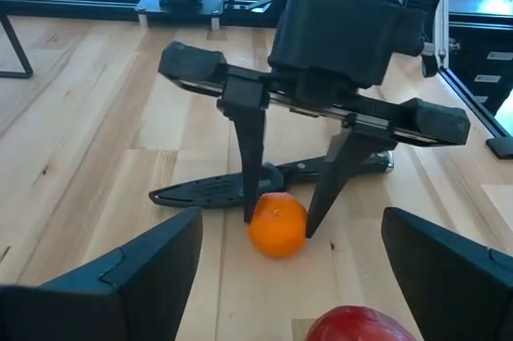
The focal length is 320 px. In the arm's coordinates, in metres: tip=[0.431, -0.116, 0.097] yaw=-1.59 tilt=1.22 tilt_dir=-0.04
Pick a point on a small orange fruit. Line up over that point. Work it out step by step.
Small orange fruit: at (277, 227)
Where the gripper would land: below the image
Gap right in the image ≈ -0.001 m
Gap up in the image ≈ 0.057 m
Image right, in the arm's axes = (cos(yaw), sin(yaw)) = (cos(-1.59), sin(-1.59)) = (-0.019, -1.000)
Image up, in the arm's axes = (-sin(yaw), cos(yaw)) = (1.000, -0.019)
Move = gap right × image right + gap up × image up = -0.001 × (-0.019, -1.000) + 0.057 × (1.000, -0.019) = (0.057, 0.000) m
Target = tip + move = (0.431, -0.116) + (0.057, 0.000) = (0.488, -0.116) m
Length of the move = √(0.057² + 0.000²) = 0.057 m
Lined up to begin with (within 0.02 m)? 0.057 ≥ 0.02, so no
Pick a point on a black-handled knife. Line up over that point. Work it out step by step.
Black-handled knife: at (209, 188)
Where the gripper would land: below the image
Gap right in the image ≈ -0.049 m
Gap up in the image ≈ 0.100 m
Image right, in the arm's axes = (cos(yaw), sin(yaw)) = (cos(-1.59), sin(-1.59)) = (-0.019, -1.000)
Image up, in the arm's axes = (-sin(yaw), cos(yaw)) = (1.000, -0.019)
Move = gap right × image right + gap up × image up = -0.049 × (-0.019, -1.000) + 0.100 × (1.000, -0.019) = (0.101, 0.047) m
Target = tip + move = (0.431, -0.116) + (0.101, 0.047) = (0.532, -0.069) m
Length of the move = √(0.101² + 0.047²) = 0.111 m
Lined up to begin with (within 0.02 m)? 0.111 ≥ 0.02, so no
